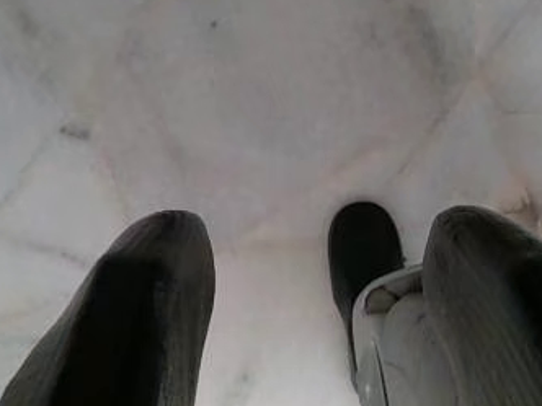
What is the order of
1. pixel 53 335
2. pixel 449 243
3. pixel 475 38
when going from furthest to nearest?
pixel 475 38 → pixel 449 243 → pixel 53 335

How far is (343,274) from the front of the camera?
658 mm

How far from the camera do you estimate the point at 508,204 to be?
66.7cm

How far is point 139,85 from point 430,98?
0.302 m

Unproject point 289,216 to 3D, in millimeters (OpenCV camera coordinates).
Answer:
(19, 13, 683)

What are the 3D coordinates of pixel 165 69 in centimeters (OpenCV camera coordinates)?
(-11.1, -14.1, 69.9)

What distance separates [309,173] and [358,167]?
0.165 feet

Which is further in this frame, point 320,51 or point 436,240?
point 320,51

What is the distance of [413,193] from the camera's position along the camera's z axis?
673 mm

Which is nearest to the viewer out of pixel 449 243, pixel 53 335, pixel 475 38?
pixel 53 335

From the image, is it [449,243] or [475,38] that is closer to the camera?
[449,243]

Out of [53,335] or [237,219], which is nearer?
[53,335]

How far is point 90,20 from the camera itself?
708 millimetres

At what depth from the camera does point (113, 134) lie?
70.2 cm

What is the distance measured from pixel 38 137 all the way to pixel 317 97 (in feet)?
0.985

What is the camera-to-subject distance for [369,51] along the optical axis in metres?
0.682

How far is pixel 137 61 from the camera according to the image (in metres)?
0.702

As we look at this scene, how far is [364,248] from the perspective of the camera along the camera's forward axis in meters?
0.654

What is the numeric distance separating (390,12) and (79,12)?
331 mm

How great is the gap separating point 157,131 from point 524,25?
0.393 m

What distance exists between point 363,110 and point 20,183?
1.217 ft

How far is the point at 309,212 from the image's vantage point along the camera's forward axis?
68.1 centimetres

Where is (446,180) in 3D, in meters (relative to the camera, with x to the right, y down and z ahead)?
(0.177, -0.023, 0.671)
